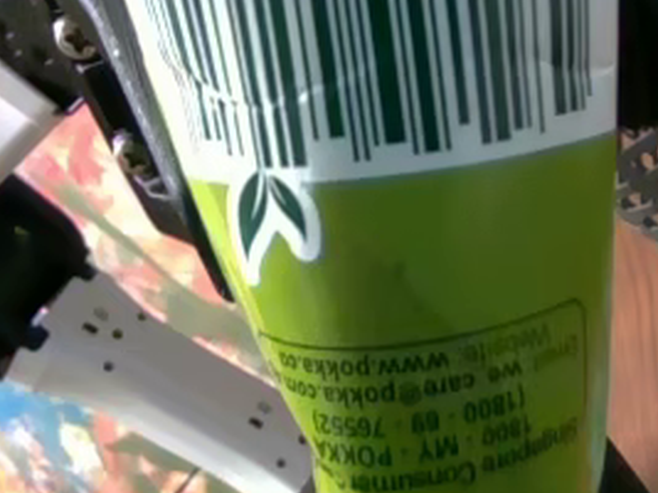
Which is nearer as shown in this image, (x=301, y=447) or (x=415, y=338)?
(x=415, y=338)

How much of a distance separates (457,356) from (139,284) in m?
1.23

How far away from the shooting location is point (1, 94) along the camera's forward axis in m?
0.30

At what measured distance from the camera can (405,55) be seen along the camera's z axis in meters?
0.05

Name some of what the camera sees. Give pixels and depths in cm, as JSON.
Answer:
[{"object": "carton", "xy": [437, 329], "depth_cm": 5.6}]

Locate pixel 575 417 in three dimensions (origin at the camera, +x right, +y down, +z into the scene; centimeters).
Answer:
(2.0, 1.4, 6.2)

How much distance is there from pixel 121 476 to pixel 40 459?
0.494 ft

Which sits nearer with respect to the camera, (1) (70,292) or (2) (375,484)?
(2) (375,484)

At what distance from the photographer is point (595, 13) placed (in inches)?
2.08

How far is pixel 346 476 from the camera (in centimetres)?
6.3

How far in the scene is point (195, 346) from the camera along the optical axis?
493mm

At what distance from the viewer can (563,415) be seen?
6.1 centimetres

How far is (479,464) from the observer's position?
6.0cm

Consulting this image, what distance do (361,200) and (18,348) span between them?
42.7 centimetres

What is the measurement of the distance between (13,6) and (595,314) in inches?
9.22

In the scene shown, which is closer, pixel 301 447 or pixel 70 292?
pixel 70 292

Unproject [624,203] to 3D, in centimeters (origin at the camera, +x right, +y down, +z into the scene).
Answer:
(18.9, -2.7, 48.9)

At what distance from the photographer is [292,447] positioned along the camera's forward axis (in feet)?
1.61
